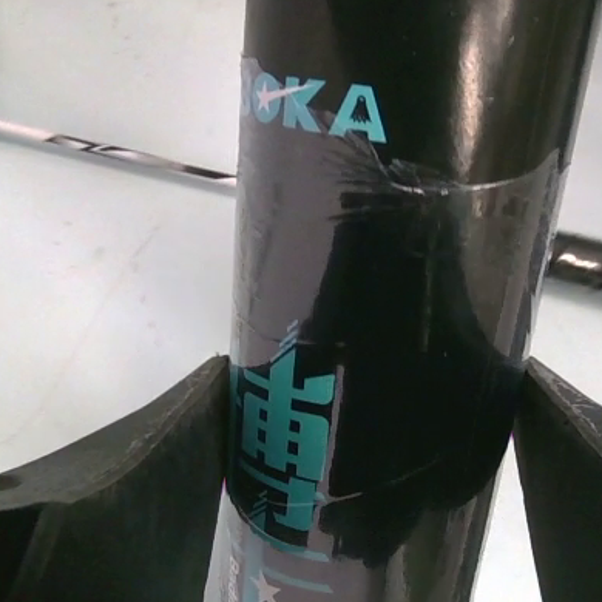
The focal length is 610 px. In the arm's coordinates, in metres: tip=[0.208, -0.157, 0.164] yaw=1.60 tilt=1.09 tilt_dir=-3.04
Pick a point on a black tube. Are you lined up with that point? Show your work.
Black tube: at (414, 71)
Where the gripper would land if lowered vertically: (376, 370)
Error right in the picture ≈ 0.017 m
Error up in the picture ≈ 0.044 m
Picture right, in the arm's axes = (cos(yaw), sin(yaw)) = (cos(1.60), sin(1.60)) = (-0.029, 1.000)
Picture up, in the arm's axes = (-sin(yaw), cos(yaw)) = (-1.000, -0.029)
Move = error right × picture right + error up × picture up = 0.017 × (-0.029, 1.000) + 0.044 × (-1.000, -0.029) = (-0.044, 0.016) m
New position = tip + move = (0.208, -0.157) + (-0.044, 0.016) = (0.164, -0.141) m
Length of the move = √((-0.044)² + 0.016²) = 0.047 m
Lined up (within 0.02 m)? 0.047 ≥ 0.02, so no
